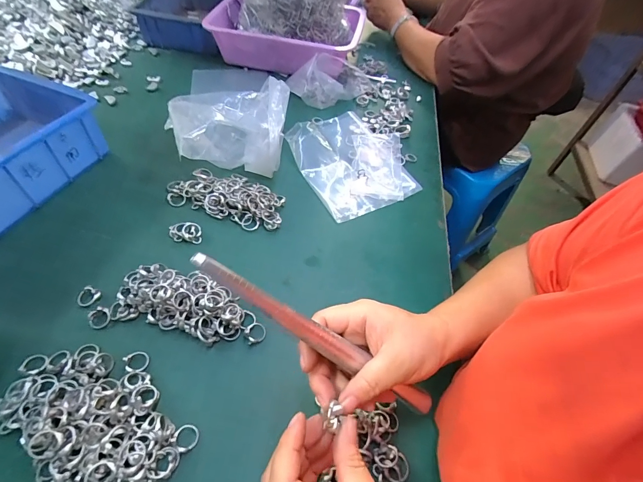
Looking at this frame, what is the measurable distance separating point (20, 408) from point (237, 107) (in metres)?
0.455

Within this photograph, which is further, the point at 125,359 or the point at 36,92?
the point at 36,92

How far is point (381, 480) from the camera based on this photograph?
28.5 cm

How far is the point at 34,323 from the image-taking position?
34.5cm

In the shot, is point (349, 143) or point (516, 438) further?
point (349, 143)

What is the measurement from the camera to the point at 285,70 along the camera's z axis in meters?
0.691

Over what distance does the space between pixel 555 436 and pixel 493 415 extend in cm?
4.3

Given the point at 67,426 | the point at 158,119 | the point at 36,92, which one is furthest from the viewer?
the point at 158,119

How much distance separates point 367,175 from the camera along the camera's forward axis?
519mm

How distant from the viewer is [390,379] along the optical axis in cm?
23.7

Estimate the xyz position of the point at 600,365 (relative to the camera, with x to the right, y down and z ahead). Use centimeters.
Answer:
(15.3, 6.8, 18.2)

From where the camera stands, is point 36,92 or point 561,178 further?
point 561,178

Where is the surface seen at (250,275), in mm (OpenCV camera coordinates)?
(-86, 42, 403)

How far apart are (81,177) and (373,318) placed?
1.569ft

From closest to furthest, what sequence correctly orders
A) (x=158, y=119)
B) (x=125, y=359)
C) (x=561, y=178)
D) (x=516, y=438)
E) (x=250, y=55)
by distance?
1. (x=516, y=438)
2. (x=125, y=359)
3. (x=158, y=119)
4. (x=250, y=55)
5. (x=561, y=178)

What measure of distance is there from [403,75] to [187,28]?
456 millimetres

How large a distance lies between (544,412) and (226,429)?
256mm

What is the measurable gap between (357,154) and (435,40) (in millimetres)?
325

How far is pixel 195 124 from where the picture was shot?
41.9cm

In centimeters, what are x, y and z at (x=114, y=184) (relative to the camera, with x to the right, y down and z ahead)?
(-30.1, -8.3, 48.5)

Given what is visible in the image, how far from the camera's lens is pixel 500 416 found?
0.222 meters

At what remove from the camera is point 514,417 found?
0.214m

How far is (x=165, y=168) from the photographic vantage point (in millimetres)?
507
